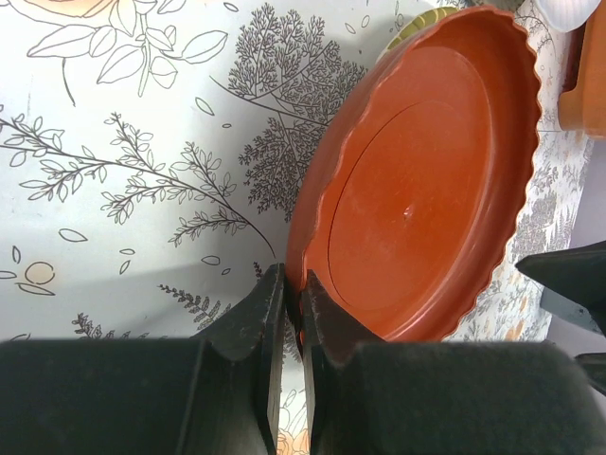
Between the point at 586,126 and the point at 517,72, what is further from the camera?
the point at 586,126

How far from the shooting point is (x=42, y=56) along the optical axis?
0.10m

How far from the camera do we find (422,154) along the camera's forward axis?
6.92 inches

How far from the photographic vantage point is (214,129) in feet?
0.46

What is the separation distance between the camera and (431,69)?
6.14 inches

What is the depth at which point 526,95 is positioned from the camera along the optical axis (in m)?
0.18

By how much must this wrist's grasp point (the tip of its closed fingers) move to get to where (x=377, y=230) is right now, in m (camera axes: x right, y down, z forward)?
(0.039, -0.018, 0.024)

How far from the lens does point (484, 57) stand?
167mm

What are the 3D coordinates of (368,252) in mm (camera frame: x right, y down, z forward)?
(35, 10, 176)

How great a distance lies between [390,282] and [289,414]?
0.306ft

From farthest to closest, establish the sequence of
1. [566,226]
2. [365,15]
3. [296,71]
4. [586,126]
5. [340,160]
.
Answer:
[566,226] > [586,126] > [365,15] > [296,71] > [340,160]

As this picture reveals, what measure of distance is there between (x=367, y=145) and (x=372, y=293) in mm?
80

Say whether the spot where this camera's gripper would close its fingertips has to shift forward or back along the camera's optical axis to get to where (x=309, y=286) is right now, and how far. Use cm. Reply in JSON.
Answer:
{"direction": "back", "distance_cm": 3.0}

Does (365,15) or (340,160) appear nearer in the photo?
(340,160)

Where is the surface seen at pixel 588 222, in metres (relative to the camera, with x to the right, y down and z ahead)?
(0.501, -0.015, 0.628)

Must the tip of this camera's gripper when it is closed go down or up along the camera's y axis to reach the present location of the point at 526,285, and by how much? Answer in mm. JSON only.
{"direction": "down", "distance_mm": 55}

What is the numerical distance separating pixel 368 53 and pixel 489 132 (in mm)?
79

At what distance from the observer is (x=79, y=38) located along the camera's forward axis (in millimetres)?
105

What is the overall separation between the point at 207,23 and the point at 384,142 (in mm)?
81

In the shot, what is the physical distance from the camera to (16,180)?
4.04 inches

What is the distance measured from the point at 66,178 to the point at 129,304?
0.157 feet

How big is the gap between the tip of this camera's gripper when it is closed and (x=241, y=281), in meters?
0.03

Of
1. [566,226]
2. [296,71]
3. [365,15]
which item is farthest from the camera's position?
[566,226]

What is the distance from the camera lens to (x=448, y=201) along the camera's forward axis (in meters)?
0.21

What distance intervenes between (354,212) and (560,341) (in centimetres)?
73.2

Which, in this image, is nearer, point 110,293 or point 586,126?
point 110,293

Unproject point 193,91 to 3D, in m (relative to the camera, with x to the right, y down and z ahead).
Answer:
(-0.036, -0.049, 0.131)
